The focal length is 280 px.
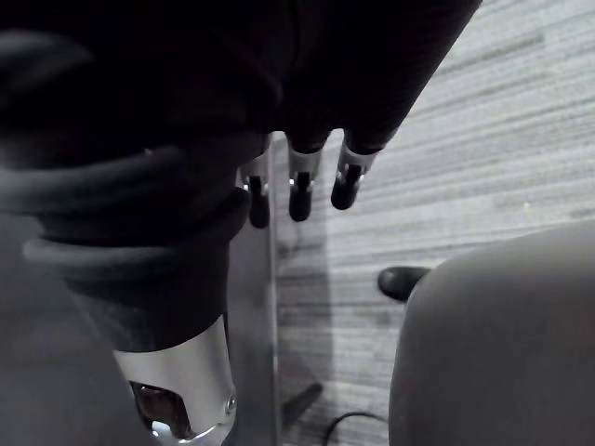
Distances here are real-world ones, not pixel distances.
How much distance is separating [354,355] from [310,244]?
0.829ft

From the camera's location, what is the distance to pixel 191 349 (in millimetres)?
72

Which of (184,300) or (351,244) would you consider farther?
(351,244)

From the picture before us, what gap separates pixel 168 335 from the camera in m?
0.065

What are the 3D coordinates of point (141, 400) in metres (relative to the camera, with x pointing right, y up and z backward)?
(-0.038, -0.044, -0.072)

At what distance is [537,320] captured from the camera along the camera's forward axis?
133 mm

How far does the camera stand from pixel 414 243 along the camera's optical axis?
54.3 centimetres

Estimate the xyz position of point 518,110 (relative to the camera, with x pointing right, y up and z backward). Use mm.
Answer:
(398, 213, -488)

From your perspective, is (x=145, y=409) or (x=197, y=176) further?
(x=145, y=409)

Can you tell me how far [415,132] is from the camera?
56.8cm

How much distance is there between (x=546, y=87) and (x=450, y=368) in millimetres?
574

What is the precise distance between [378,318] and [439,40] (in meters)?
0.561

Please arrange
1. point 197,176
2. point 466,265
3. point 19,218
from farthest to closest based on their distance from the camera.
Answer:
point 19,218, point 466,265, point 197,176

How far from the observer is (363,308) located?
0.578 m

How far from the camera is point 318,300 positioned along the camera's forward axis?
2.059ft

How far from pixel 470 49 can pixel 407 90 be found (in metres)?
0.636

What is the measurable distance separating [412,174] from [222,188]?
57.2 centimetres

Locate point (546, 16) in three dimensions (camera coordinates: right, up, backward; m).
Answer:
(0.454, 0.383, -0.482)

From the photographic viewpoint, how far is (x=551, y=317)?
0.130 metres

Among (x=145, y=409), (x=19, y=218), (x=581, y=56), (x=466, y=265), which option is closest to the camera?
(x=145, y=409)

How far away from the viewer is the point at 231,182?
64mm

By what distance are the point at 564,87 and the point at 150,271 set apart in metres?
0.676

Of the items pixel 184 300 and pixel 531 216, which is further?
pixel 531 216
